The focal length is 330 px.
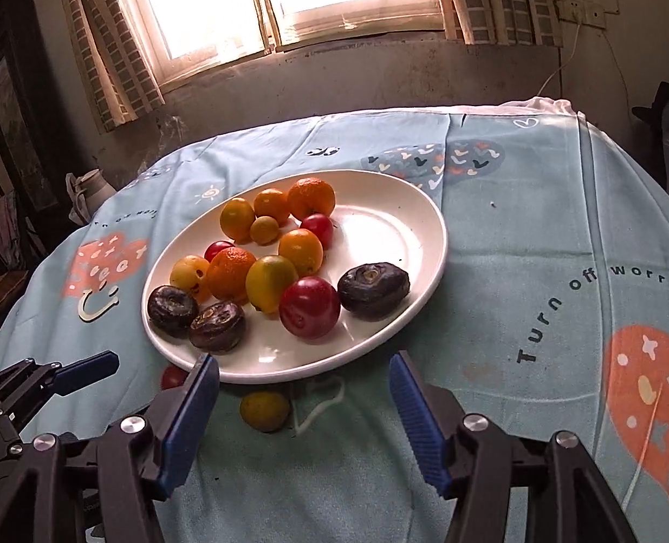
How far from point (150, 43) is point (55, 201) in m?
0.896

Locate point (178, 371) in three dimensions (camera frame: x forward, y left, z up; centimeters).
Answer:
(19.4, 10.1, -6.6)

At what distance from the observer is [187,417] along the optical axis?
81 mm

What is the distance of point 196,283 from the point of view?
0.830ft

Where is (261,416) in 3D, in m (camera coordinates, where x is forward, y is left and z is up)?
(0.171, 0.040, -0.082)

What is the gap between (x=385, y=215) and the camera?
306 mm

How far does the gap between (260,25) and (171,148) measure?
21.34 inches

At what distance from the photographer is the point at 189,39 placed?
936 millimetres

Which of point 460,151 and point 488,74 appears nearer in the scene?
point 460,151

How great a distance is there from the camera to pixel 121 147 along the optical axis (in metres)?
1.193

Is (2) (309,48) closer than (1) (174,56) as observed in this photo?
Yes

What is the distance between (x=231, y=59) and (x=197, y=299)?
100.2cm

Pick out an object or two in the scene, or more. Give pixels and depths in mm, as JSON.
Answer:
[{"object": "white jug", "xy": [86, 188], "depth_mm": 834}]

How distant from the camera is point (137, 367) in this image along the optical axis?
231mm

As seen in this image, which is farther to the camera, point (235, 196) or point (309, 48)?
point (309, 48)

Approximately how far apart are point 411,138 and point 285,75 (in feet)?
2.397

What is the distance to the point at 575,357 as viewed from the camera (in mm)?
157

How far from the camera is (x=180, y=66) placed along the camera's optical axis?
98.3 cm
